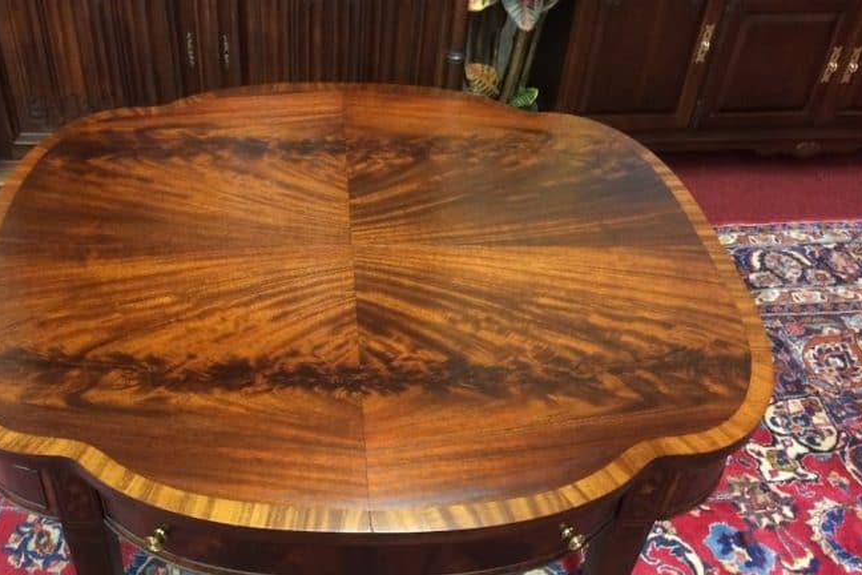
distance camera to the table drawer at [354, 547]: 1.2 meters
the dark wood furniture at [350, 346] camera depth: 1.4 meters
